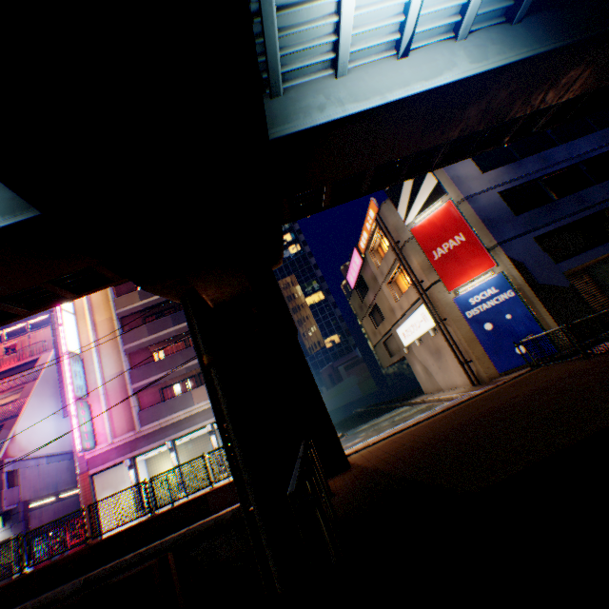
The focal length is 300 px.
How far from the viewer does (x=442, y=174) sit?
1670 centimetres

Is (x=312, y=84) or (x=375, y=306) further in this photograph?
(x=375, y=306)

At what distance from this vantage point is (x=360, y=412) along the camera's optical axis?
132 ft

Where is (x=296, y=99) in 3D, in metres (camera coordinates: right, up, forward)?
(-0.20, 5.05, 7.50)

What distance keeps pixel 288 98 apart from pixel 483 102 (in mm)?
5718

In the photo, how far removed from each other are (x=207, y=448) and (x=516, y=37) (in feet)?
104

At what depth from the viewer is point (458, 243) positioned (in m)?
16.2

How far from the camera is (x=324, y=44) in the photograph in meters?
7.09

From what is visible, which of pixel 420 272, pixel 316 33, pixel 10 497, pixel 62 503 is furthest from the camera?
pixel 62 503

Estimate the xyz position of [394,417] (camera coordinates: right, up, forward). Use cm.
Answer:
(579, -726, 1961)

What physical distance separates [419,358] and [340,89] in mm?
19104

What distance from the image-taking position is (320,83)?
7.68 m

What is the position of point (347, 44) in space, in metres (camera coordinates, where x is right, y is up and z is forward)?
(1.00, 6.03, 7.05)

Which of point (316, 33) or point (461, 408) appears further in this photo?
point (461, 408)

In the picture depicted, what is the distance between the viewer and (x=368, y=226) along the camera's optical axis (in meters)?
21.8

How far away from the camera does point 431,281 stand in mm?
17203

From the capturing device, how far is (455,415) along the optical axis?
32.1 feet

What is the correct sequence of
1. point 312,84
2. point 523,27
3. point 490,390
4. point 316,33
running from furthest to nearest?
point 490,390 > point 523,27 > point 312,84 > point 316,33

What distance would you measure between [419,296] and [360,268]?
361 inches

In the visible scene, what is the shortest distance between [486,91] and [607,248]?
12555 millimetres

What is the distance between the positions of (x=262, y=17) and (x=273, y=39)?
454 mm

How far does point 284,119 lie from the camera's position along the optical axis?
286 inches

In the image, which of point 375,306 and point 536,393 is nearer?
point 536,393
